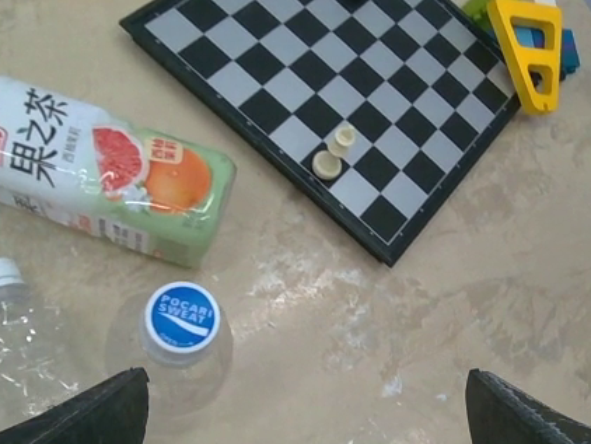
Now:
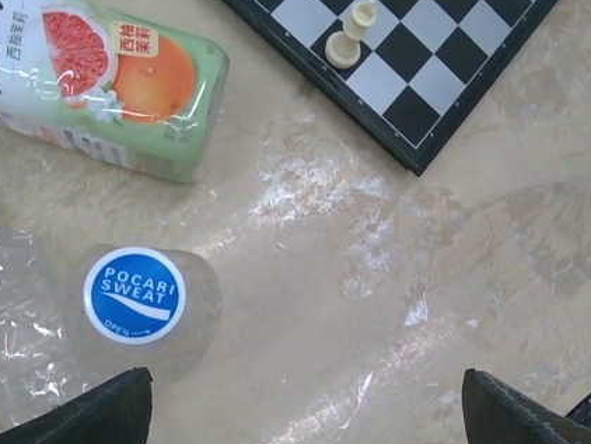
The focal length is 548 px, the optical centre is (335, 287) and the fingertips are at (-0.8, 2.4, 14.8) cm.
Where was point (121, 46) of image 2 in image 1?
[152, 155]
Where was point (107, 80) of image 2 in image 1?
[140, 179]
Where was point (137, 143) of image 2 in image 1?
[159, 230]
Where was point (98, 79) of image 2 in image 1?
[133, 178]
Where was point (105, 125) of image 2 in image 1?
[135, 214]
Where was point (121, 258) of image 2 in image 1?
[174, 289]
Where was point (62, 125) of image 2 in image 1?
[98, 214]
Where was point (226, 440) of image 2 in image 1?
out of view
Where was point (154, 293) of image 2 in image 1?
[197, 315]
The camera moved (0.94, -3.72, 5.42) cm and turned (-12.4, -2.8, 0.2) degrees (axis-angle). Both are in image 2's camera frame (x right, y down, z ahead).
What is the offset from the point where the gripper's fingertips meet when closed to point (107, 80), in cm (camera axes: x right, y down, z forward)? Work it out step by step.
Same point in image 1: (140, 179)
Lens distortion: small
Without the rotation = (140, 179) rotated by (12.4, 2.8, -0.2) degrees = (157, 52)
Parallax in x = 157 - 107 = 50 px
Pixels from centre = 157 - 335 = -178 px
Depth = (focal length * move right - pixels from centre * move ahead) / parallax = (548 * 0.94 - (-178) * 5.42) / 50 = (515.12 - (-964.76)) / 50 = 1479.88 / 50 = 29.6 cm
Right of the camera: about -12.5 cm
Down from the camera: about -11.3 cm
From the fingertips = (right, down, depth) - fingertips = (-12.5, -11.3, 29.6) - (-0.8, 2.4, 14.8) = (-11.7, -13.7, 14.8) cm
Between the fingers? no
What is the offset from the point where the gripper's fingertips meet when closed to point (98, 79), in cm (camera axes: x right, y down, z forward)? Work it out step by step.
Same point in image 1: (133, 178)
Lens distortion: small
Without the rotation = (133, 178) rotated by (12.4, 2.8, -0.2) degrees = (150, 51)
Parallax in x = 150 - 98 = 52 px
Pixels from centre = 150 - 335 = -185 px
Depth = (focal length * move right - pixels from centre * move ahead) / parallax = (548 * 0.94 - (-185) * 5.42) / 52 = (515.12 - (-1002.7)) / 52 = 1517.82 / 52 = 29.2 cm
Right of the camera: about -12.8 cm
Down from the camera: about -11.2 cm
From the fingertips = (right, down, depth) - fingertips = (-12.8, -11.2, 29.2) - (-0.8, 2.4, 14.8) = (-12.0, -13.6, 14.4) cm
Between the fingers? no
